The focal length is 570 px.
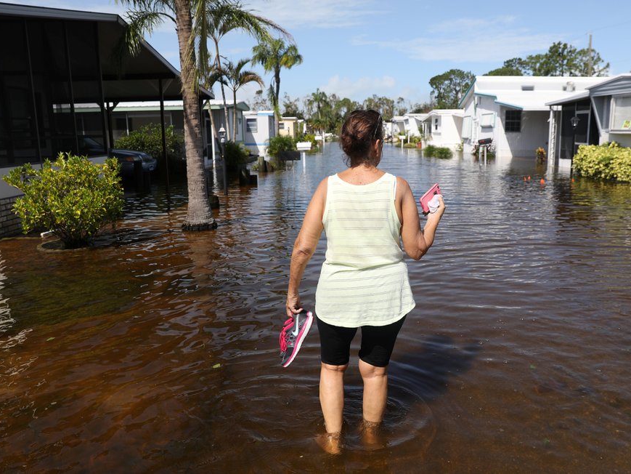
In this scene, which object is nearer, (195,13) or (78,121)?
(195,13)

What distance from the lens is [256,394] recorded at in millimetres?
4499

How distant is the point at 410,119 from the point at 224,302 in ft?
201

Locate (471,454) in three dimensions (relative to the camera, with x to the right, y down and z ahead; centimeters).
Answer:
(99, 138, 358)

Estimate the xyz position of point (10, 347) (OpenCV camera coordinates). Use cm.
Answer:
(-296, 107, 553)

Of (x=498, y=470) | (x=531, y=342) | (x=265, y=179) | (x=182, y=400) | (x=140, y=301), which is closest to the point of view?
(x=498, y=470)

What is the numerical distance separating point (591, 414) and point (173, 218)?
1098 centimetres

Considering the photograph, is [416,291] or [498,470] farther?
[416,291]

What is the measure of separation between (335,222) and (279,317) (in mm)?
3243

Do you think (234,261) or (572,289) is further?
(234,261)

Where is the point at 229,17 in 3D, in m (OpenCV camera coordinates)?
(-2.06, -5.23, 13.48)

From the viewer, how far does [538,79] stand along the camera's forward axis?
3926cm

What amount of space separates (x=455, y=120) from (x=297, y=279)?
151ft

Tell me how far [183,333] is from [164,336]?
196 millimetres

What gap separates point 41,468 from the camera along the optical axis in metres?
3.54

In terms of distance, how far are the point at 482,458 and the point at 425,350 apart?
5.95 feet

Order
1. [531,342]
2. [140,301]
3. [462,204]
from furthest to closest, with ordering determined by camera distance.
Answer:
[462,204]
[140,301]
[531,342]

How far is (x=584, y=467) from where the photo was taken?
3402 millimetres

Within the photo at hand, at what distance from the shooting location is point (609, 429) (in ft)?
12.5

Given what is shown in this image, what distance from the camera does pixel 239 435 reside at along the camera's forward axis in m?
3.89

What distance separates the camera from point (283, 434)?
3874 millimetres

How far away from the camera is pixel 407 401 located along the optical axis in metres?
4.30

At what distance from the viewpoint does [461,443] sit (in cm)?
371
